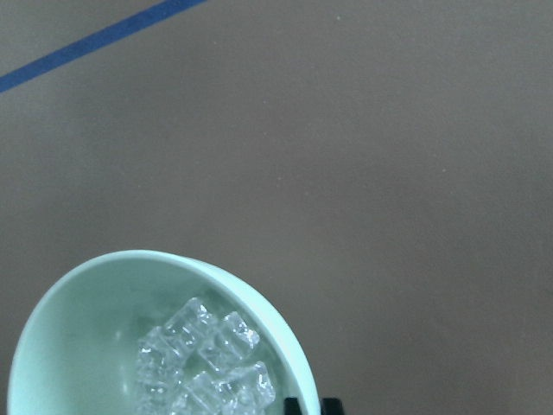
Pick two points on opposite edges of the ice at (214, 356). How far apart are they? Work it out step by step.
Real size ≈ 6.3 cm
Edges: (138, 356), (266, 356)
Size in pixels = 266 − 138 = 128 px
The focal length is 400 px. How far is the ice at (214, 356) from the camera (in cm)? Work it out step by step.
Distance = focal length × real size ÷ size in pixels = 400 × 6.3 ÷ 128 = 19.7 cm
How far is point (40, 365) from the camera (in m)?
0.182
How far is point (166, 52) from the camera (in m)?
0.216
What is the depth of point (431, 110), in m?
0.176
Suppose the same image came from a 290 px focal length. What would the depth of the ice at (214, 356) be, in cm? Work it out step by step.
Distance = focal length × real size ÷ size in pixels = 290 × 6.3 ÷ 128 = 14.3 cm
